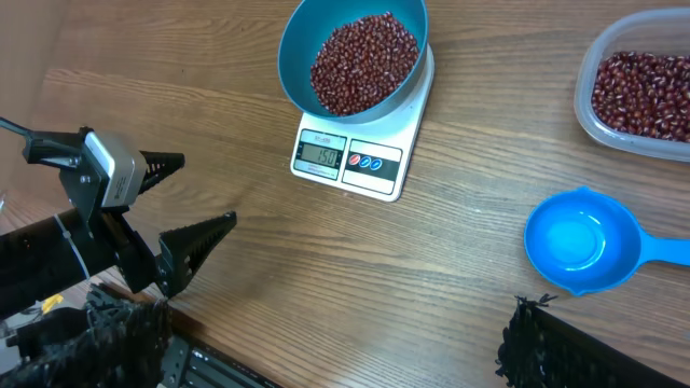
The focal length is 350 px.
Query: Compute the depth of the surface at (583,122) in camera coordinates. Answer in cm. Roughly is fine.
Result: 29
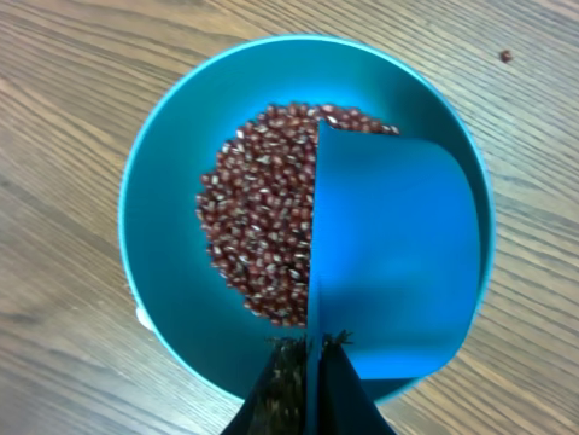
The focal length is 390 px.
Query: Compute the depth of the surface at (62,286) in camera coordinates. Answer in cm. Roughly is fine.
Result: 32
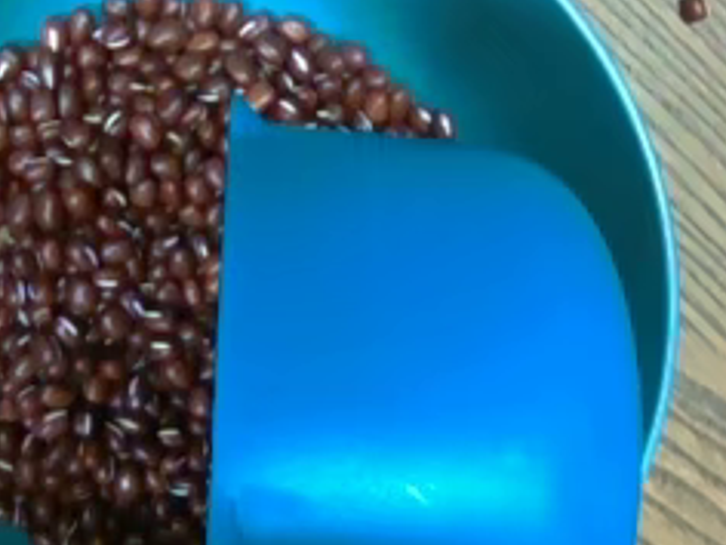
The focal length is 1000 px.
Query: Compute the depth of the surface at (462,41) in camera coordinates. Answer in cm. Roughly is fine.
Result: 20
